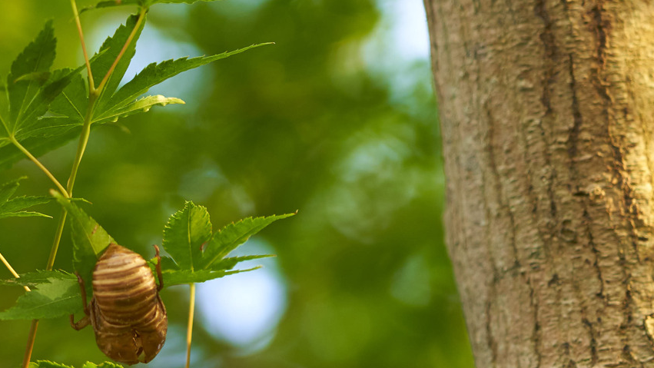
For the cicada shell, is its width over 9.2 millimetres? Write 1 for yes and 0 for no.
1
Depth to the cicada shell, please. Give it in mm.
191 millimetres, roughly.
